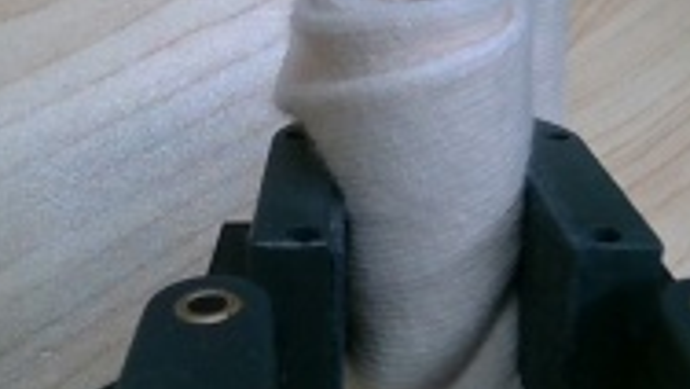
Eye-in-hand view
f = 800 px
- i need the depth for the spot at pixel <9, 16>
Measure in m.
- 0.143 meters
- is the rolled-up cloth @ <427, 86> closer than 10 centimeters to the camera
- yes
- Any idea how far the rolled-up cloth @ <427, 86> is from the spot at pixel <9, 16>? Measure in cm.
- 9.7 centimeters
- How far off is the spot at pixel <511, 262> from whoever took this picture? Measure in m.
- 0.090 meters
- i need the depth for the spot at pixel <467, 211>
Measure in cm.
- 8.5 centimeters
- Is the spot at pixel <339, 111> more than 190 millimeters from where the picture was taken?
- no
